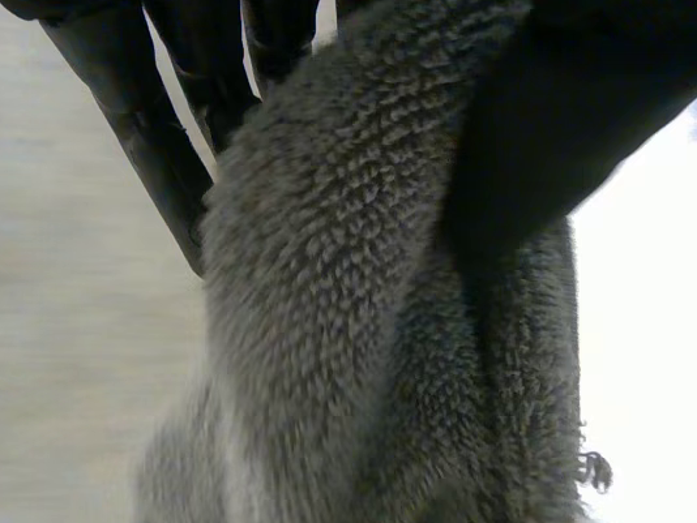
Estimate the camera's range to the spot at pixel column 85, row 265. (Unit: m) ~0.595 m
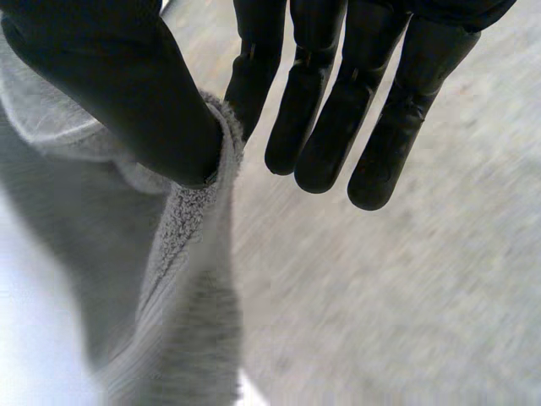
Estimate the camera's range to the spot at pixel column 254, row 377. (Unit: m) ~0.592 m
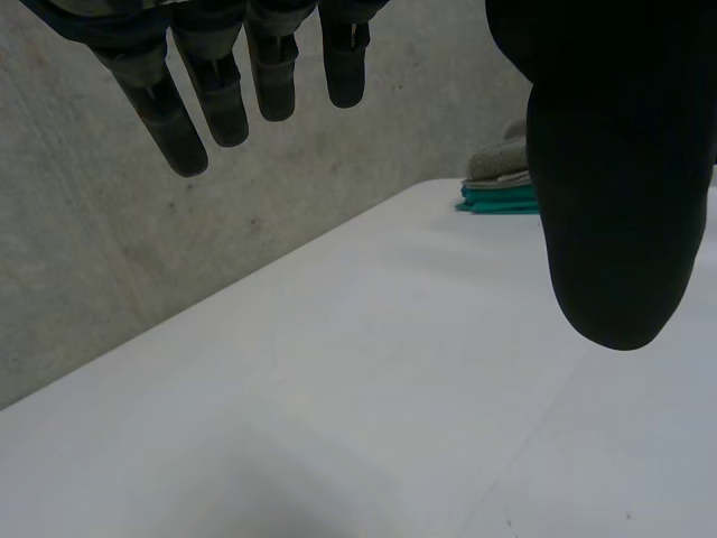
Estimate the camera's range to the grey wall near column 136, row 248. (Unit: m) ~0.620 m
